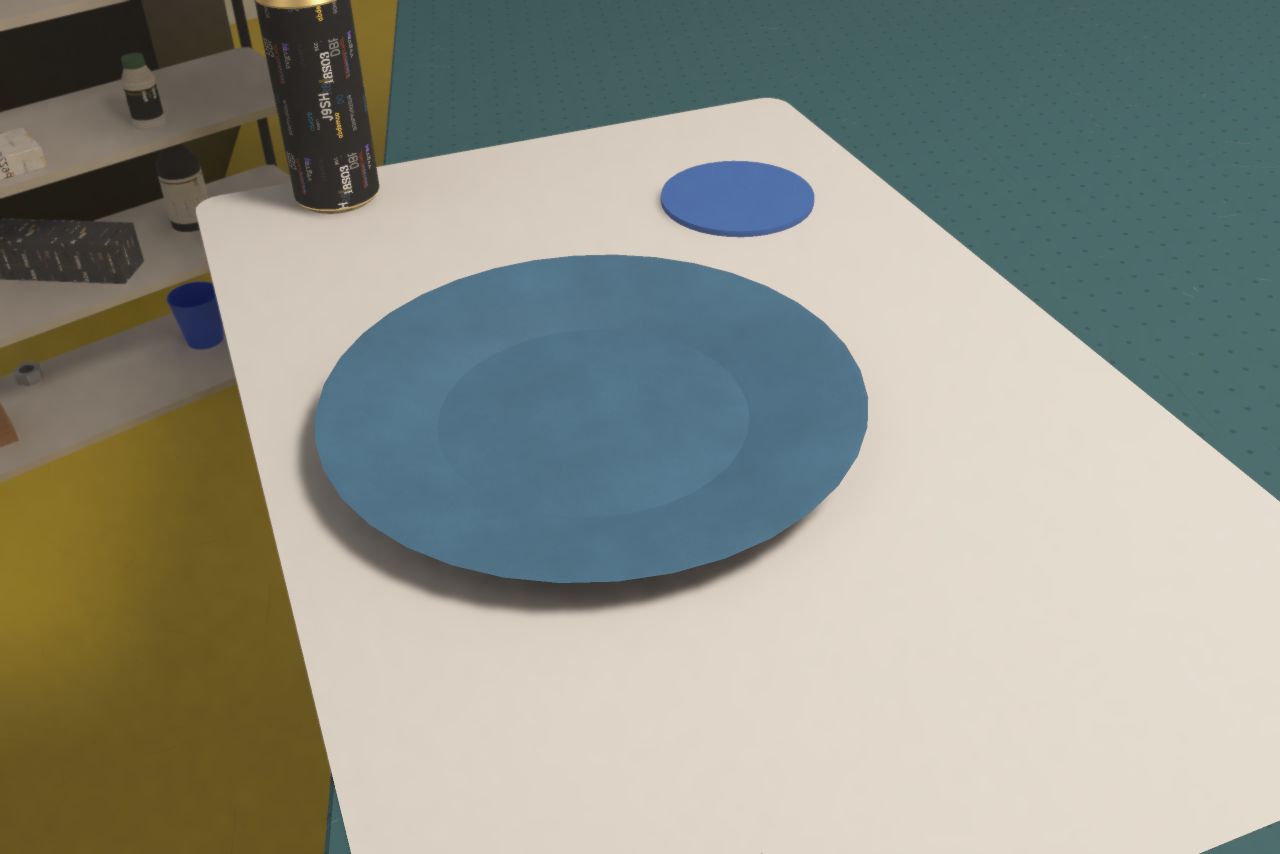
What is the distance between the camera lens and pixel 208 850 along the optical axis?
1.386 m

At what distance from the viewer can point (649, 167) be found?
826 millimetres

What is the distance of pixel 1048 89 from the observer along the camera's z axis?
3.009 ft

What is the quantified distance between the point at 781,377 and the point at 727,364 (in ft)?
0.106

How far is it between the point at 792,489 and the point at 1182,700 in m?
0.172

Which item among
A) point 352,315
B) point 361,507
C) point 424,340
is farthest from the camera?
point 352,315

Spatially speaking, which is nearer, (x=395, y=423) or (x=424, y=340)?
(x=395, y=423)

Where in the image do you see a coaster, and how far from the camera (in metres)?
(737,198), 0.780 metres

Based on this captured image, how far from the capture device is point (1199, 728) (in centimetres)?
45.5

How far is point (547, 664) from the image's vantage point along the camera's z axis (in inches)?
19.08

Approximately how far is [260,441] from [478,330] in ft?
0.412

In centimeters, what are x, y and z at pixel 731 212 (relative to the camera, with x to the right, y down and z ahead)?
(5.6, -13.0, 76.6)

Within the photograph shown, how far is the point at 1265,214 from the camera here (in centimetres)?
76.1

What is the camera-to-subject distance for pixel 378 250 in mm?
744

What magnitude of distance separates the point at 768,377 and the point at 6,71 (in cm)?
208.1

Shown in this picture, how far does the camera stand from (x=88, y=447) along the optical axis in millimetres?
1966

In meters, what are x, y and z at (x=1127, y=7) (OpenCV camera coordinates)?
(0.406, -0.349, 1.050)

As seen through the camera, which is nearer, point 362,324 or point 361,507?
point 361,507
